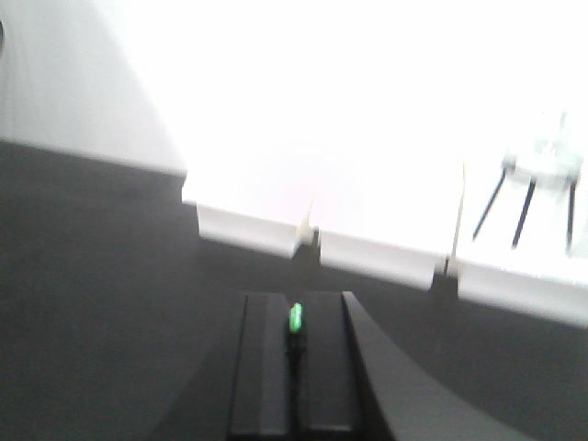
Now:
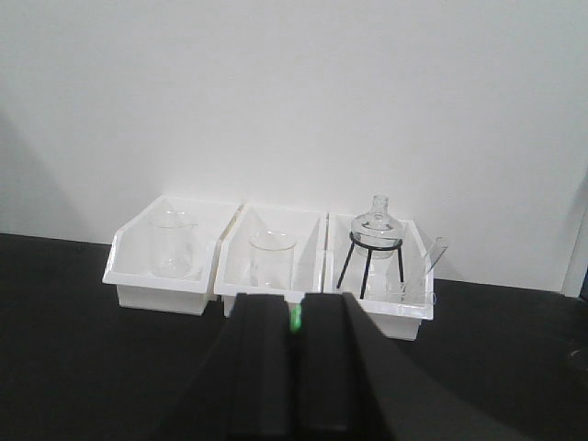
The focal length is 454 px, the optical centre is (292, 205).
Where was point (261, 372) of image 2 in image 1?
on the gripper
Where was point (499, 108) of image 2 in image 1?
out of view
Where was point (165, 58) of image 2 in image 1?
out of view
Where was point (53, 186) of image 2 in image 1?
[142, 107]
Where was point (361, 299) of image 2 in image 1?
[511, 248]
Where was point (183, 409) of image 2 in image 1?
on the gripper
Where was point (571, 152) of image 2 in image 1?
out of view
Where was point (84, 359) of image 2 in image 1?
[151, 282]
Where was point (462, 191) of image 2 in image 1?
out of view
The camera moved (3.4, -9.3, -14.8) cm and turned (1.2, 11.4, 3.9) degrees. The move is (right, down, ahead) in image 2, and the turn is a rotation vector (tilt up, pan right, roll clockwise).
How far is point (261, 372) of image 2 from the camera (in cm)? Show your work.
Match in image 1: it moves with the camera, so can't triangulate
Depth by eye ~ 8.5 cm
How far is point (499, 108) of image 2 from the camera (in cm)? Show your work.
Match in image 1: out of view, so can't triangulate
Depth by eye ~ 74.9 cm
